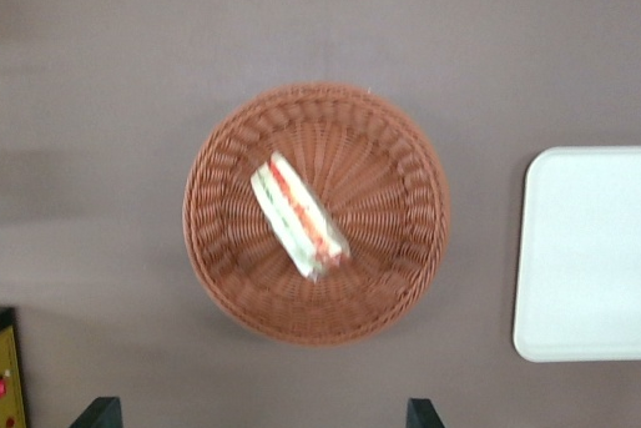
* **fingertips → the sandwich (cm):** 34.3
